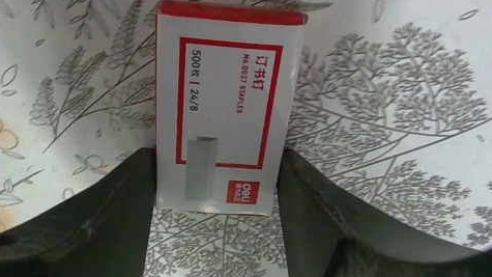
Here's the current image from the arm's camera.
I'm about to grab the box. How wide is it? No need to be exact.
4 cm.
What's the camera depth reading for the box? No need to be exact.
12 cm.
